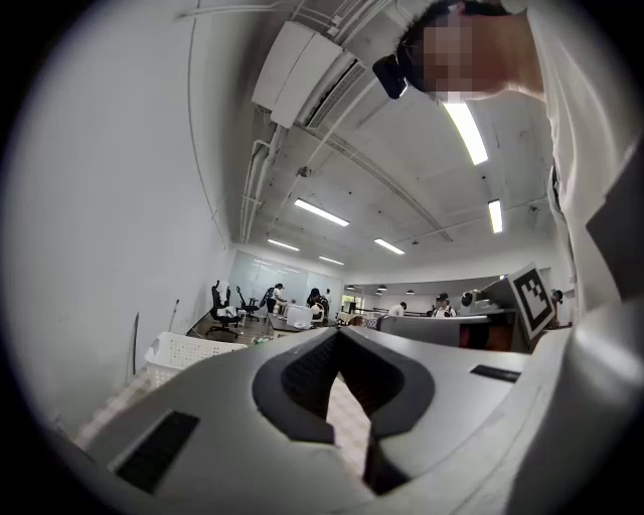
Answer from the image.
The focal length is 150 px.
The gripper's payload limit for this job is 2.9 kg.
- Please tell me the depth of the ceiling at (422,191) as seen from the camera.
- 2.27 m
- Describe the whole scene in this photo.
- A wide fisheye view looks out over a gripper with dark jaws into a large white room. A person in a white top with something dark on their head leans in at the upper right, and a white basket sits to the left. Other people, office chairs and partitions are visible in the background.
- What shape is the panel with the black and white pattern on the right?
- It is a flat square, seen tilted at an angle.
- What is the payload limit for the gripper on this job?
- The payload limit is 2.9 kg.
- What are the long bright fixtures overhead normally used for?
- Lighting the room
